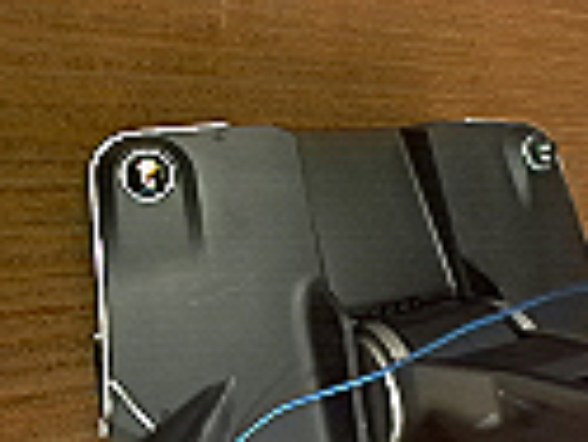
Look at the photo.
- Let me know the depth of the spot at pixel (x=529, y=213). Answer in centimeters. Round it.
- around 60 cm
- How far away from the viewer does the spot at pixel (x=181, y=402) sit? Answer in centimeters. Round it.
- around 41 cm
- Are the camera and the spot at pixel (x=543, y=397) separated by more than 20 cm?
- yep
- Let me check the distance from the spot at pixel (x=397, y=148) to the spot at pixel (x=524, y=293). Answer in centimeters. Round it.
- around 26 cm
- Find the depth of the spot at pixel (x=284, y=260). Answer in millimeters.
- around 467 mm
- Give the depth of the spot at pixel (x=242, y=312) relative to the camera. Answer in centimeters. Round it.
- around 44 cm
